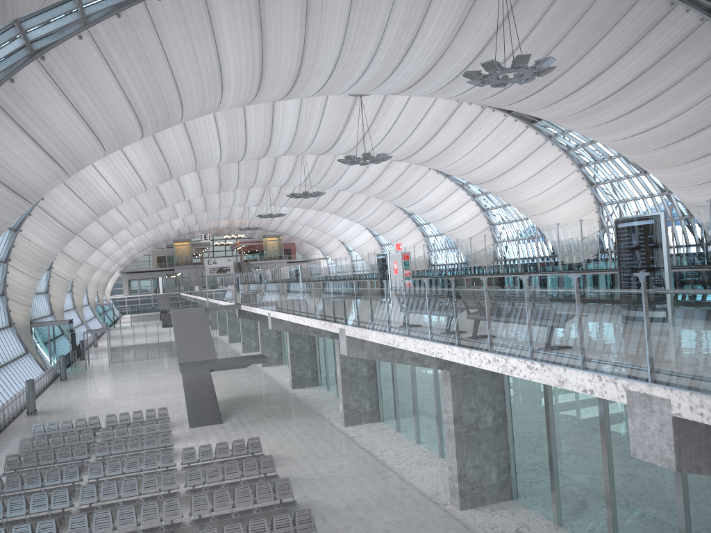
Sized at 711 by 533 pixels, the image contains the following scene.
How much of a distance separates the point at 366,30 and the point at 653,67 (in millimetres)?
16980

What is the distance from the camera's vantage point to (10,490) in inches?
725

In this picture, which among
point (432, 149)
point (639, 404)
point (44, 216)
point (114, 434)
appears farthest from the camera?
point (432, 149)

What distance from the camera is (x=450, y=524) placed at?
48.8ft

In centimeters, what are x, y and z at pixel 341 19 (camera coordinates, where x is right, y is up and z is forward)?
(-62, 1127, 2812)

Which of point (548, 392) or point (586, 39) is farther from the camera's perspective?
point (586, 39)

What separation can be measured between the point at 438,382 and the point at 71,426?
16.1 meters

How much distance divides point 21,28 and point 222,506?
1674 centimetres

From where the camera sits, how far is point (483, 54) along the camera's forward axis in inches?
1293

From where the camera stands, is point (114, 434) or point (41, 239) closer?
point (114, 434)

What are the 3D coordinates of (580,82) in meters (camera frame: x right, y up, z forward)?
(13.07, 10.69, 35.71)

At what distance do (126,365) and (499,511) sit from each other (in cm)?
4130

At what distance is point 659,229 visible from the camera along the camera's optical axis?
1010cm

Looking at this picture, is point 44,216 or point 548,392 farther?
point 44,216

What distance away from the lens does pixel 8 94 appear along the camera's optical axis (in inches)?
925

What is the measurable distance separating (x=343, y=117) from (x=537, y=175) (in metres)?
19.0

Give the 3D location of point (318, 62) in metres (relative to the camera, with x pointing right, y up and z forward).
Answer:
(-1.84, 10.15, 30.56)

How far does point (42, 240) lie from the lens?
43.2 meters

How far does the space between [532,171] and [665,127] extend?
16614mm

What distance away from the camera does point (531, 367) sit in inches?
302

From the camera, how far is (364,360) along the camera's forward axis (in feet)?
84.5

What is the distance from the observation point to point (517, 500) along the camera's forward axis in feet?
53.2

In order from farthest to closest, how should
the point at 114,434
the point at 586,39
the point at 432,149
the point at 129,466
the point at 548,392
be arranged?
1. the point at 432,149
2. the point at 586,39
3. the point at 114,434
4. the point at 129,466
5. the point at 548,392
